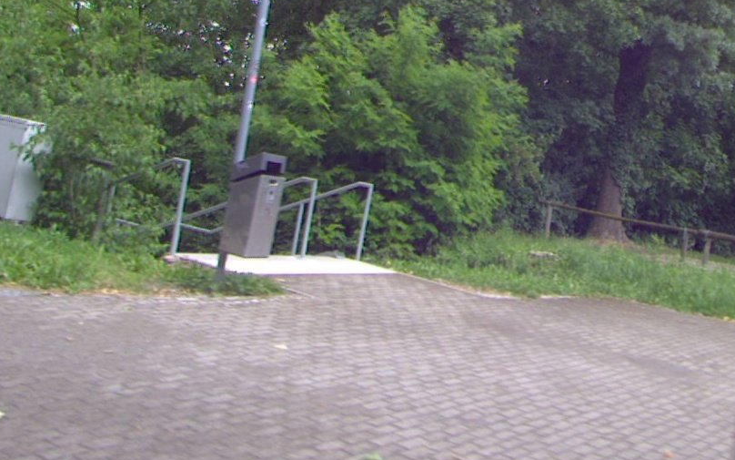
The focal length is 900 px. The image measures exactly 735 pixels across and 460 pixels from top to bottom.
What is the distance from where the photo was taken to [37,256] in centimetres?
831

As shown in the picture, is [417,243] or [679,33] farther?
[679,33]

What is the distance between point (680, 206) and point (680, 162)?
1240mm

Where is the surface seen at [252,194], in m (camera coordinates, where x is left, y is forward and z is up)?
(0.92, 7.78, 0.30)

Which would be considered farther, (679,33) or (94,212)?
(679,33)

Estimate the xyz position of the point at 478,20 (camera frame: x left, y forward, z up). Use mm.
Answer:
(-2158, 17134, 3905)

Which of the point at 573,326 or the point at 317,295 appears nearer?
the point at 317,295

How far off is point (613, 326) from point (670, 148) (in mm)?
16519

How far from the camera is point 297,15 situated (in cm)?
2444

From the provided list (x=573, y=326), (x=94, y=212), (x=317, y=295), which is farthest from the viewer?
(x=94, y=212)

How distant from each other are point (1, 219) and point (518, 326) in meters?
5.31

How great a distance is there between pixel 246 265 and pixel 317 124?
6.42 meters

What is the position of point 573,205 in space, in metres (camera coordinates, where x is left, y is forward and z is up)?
(-5.26, 22.44, 0.60)

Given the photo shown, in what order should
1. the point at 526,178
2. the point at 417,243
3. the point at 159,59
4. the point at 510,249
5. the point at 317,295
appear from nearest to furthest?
the point at 317,295 < the point at 510,249 < the point at 417,243 < the point at 526,178 < the point at 159,59

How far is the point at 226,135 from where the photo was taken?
1780cm

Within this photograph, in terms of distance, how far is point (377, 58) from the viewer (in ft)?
50.9

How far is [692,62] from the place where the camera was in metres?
20.3

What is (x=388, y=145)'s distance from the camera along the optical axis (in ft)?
49.4

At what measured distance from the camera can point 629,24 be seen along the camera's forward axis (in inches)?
693

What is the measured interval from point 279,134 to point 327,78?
48.7 inches

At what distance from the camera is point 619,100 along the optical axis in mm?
21864

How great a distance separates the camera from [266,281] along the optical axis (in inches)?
319

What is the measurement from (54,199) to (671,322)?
6959mm
